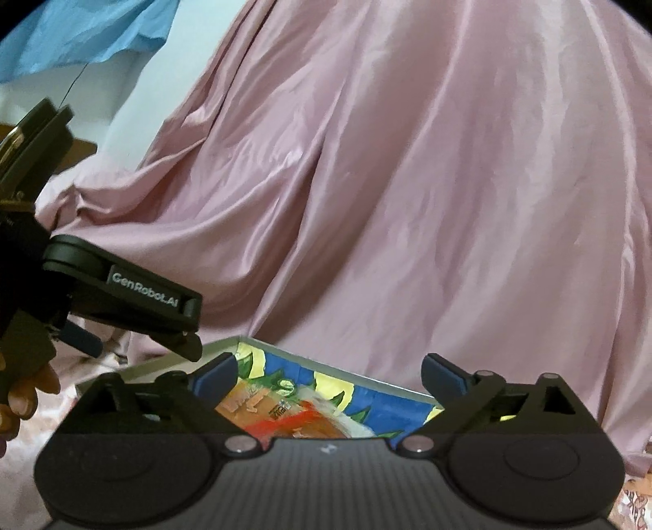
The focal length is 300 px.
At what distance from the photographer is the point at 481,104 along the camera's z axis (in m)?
0.373

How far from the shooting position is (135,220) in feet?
1.479

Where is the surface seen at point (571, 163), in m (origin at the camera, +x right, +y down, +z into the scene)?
(0.328, -0.163, 0.286)

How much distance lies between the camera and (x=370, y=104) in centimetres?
35.9

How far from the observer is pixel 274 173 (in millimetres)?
399

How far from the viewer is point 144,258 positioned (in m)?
0.308

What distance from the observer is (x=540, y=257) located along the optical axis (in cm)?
32.6

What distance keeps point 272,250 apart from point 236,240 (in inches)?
1.97

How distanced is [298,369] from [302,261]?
0.458 ft

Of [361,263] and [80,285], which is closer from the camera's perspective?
[80,285]

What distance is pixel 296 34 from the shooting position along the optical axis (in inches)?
16.33

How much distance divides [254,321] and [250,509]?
387mm

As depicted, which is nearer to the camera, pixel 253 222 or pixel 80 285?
pixel 80 285

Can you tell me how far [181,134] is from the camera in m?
0.399

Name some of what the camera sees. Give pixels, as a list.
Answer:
- red-and-orange snack packet (301,420)
- blue cloth (82,32)

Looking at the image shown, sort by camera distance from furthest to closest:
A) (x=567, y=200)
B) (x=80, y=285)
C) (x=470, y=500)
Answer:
(x=567, y=200)
(x=80, y=285)
(x=470, y=500)

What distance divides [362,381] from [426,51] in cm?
52.3

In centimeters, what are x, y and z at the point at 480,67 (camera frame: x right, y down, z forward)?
(25.6, -36.7, 36.8)
